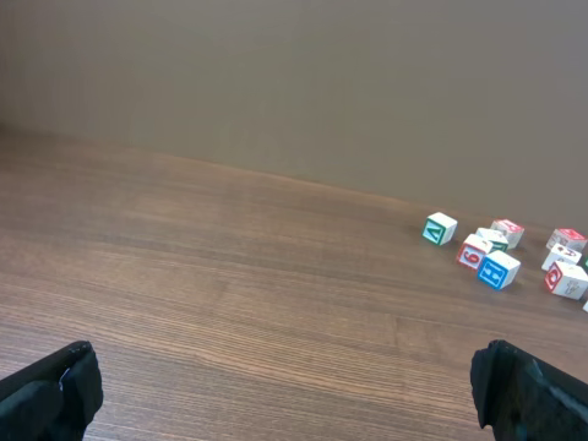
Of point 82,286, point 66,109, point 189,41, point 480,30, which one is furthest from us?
point 66,109

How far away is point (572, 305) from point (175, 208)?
475 millimetres

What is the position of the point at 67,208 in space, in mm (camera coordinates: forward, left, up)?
(457, 262, 14)

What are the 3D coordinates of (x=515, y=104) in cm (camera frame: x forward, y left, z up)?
(54.4, -30.4, 15.9)

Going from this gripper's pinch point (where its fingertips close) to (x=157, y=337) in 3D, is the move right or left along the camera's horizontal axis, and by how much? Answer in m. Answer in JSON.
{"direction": "left", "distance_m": 0.108}

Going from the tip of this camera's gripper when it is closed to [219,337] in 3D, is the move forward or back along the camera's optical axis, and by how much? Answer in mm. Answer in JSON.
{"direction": "forward", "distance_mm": 230}

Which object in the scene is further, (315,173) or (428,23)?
(315,173)

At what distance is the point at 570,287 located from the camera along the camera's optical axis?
0.45m

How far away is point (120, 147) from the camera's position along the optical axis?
0.64 m

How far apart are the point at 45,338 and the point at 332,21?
482 millimetres

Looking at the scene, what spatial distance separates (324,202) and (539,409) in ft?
1.65

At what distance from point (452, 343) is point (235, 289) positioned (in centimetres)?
20.6

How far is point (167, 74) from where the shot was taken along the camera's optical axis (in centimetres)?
58.1

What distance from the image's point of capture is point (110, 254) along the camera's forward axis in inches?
15.67

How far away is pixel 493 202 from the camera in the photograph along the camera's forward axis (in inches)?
24.19

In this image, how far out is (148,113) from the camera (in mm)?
611

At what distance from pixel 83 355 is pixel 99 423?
0.664 feet

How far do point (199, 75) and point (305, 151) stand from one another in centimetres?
19.1

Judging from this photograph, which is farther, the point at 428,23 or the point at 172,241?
the point at 428,23

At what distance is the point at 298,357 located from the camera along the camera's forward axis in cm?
32.0

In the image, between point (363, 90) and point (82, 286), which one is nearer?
point (82, 286)

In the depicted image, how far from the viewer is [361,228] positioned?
20.58 inches

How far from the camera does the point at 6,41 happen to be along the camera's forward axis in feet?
1.92

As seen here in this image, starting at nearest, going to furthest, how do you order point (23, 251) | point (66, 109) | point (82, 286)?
point (82, 286)
point (23, 251)
point (66, 109)

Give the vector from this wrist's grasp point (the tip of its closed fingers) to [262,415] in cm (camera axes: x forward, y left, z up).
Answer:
(17.5, 2.0, -10.0)

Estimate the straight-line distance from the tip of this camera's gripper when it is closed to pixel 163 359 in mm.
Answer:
236

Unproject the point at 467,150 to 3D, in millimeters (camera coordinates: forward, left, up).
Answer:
(582, -253, 103)
